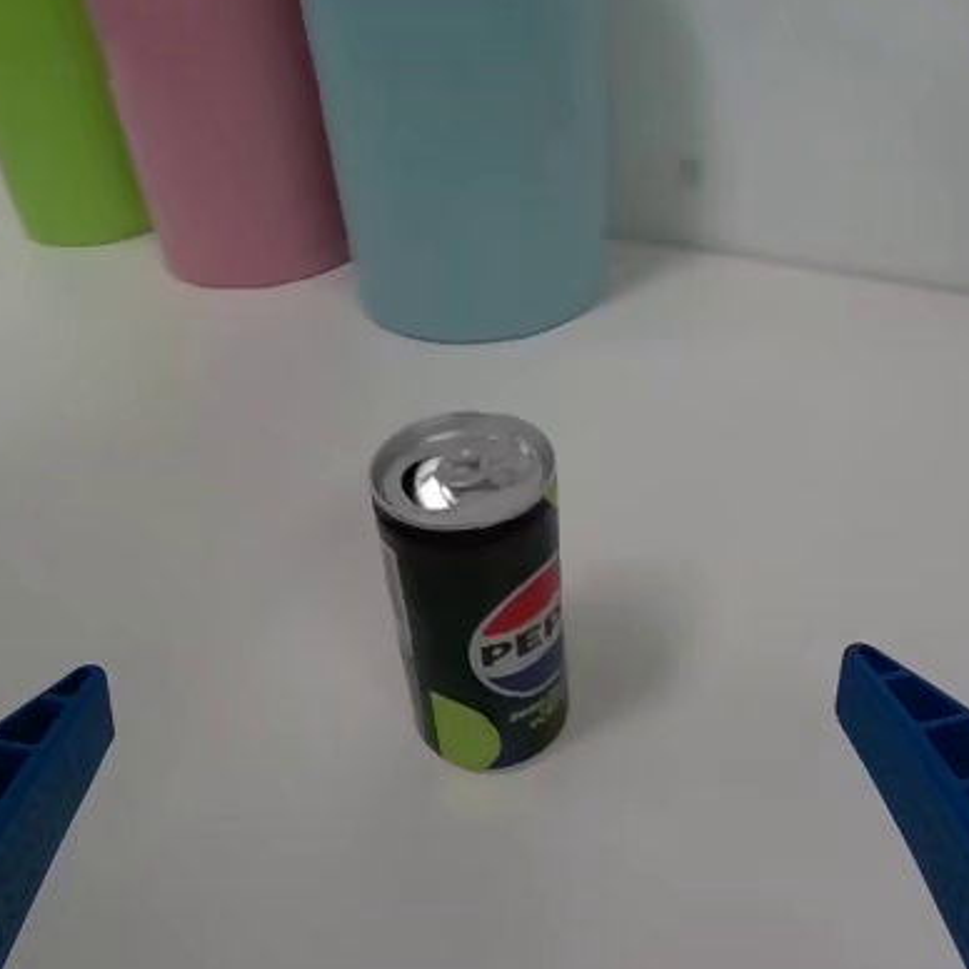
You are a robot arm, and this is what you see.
Q1. Planning a pinch grasp on the can: how wide is it? Roughly is fine.
A1. About 48 millimetres

Q2. If you measured the can with a tape, what would you get along its longest side? Roughly is fine.
A2. About 112 millimetres

